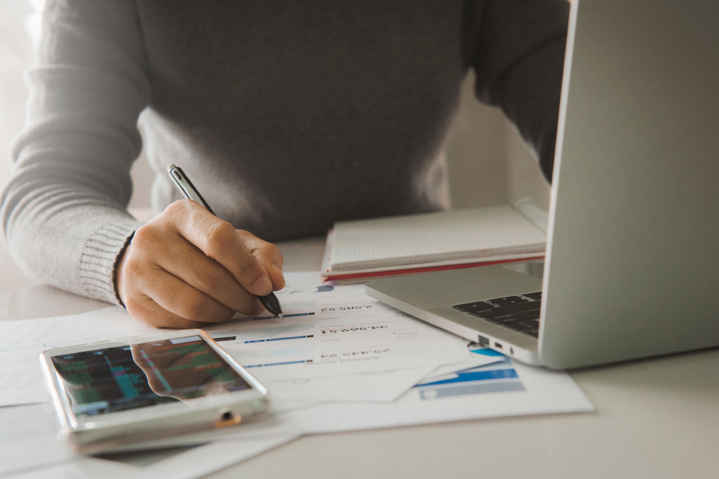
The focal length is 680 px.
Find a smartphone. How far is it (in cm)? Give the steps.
Position in the image: (147, 390)
Edge pixels: (52, 394), (261, 386)
Apparent size = sqrt((261 - 52)^2 + (394 - 386)^2) = 209 px
Actual size: about 9.2 cm
Distance = focal length * actual size / apparent size = 680 * 9.2 / 209 = 29.9 cm
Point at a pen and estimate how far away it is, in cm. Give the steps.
Position in the image: (198, 197)
Edge pixels: (170, 163), (281, 316)
Apparent size = sqrt((281 - 170)^2 + (316 - 163)^2) = 189 px
Actual size: about 13.0 cm
Distance = focal length * actual size / apparent size = 680 * 13.0 / 189 = 46.8 cm
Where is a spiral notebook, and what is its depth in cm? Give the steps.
Position in the image: (434, 241)
Edge pixels: (324, 254), (546, 226)
Apparent size = sqrt((546 - 324)^2 + (254 - 226)^2) = 224 px
Actual size: about 17.8 cm
Distance = focal length * actual size / apparent size = 680 * 17.8 / 224 = 54.0 cm
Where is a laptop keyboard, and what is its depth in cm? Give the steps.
Position in the image: (508, 312)
Edge pixels: (452, 306), (539, 315)
Apparent size = sqrt((539 - 452)^2 + (315 - 306)^2) = 87 px
Actual size: about 4.6 cm
Distance = focal length * actual size / apparent size = 680 * 4.6 / 87 = 36.0 cm
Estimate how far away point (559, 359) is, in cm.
30.4
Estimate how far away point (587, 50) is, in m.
0.264
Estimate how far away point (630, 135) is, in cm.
27.4
